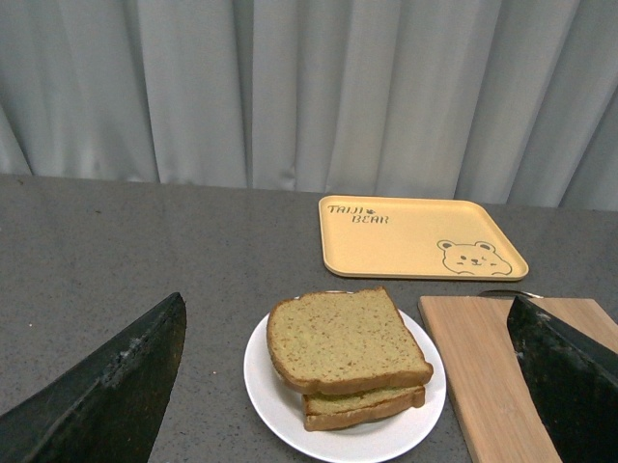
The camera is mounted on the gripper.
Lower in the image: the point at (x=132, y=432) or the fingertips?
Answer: The point at (x=132, y=432) is lower in the image.
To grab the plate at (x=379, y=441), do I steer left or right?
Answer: Right for the plate at (x=379, y=441).
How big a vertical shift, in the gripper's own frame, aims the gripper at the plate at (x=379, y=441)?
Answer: 24.4 cm down in the tool frame.
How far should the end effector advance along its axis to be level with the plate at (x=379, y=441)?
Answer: Around 11.5 cm forward.
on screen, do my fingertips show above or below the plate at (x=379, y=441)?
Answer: The fingertips appear above the plate at (x=379, y=441) in the image.
